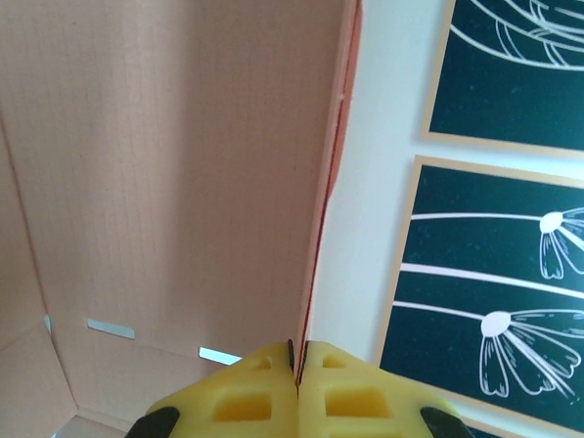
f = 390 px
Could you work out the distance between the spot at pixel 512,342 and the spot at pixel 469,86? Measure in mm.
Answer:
About 340mm.
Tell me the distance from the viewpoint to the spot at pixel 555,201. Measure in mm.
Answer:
Around 475mm.
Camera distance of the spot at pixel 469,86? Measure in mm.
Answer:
I'd say 489mm.
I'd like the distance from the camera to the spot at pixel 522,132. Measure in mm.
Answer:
Depth: 477mm.
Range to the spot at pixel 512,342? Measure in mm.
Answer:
Estimated at 511mm.
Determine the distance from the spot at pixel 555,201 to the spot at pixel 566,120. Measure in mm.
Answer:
Best guess: 97mm.
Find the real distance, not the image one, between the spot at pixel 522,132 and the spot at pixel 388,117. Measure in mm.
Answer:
About 164mm.
